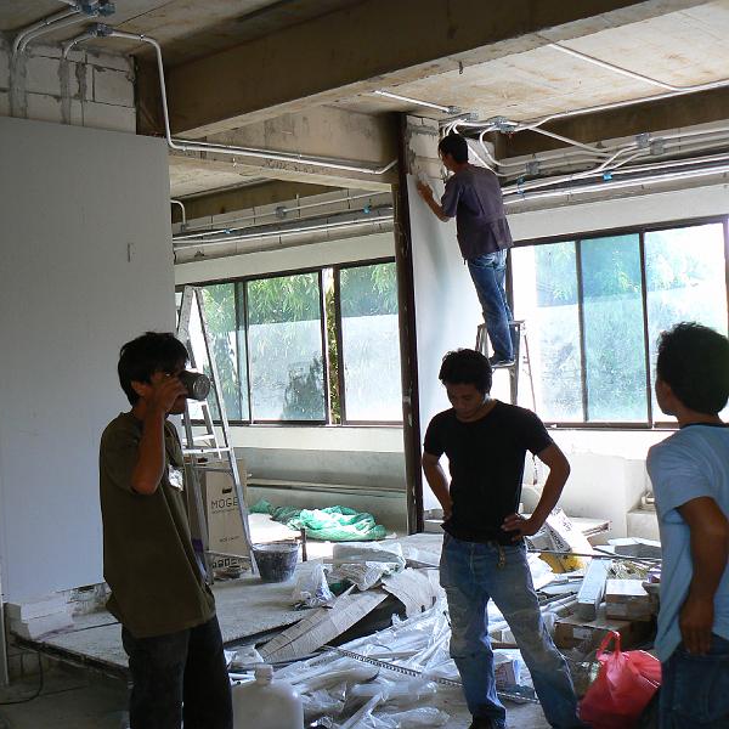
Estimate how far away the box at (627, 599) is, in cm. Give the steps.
Opposite edges: (603, 599), (656, 599)
Physical size ≈ 26.8 cm
Size in the image = 656 − 603 = 53 px
Focal length ≈ 1010 px
Depth = focal length × physical size ÷ size in the image = 1010 × 26.8 ÷ 53 = 510.7 cm
